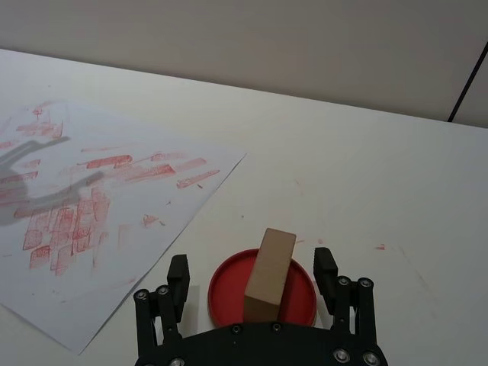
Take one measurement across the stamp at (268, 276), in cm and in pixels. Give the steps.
Actual span: about 1.7 cm
Endpoints: (251, 272), (285, 280)
Span in pixels = sqrt((285 - 251)^2 + (280 - 272)^2) = 35 px
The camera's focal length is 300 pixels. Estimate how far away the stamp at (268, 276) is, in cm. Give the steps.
Distance = focal length * actual span / span in pixels = 300 * 1.7 / 35 = 14.6 cm
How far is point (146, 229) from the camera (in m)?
0.222
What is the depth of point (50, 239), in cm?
21.3
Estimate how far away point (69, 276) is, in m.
0.190
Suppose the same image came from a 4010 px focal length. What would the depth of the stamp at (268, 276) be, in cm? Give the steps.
Distance = focal length * actual span / span in pixels = 4010 * 1.7 / 35 = 194.8 cm
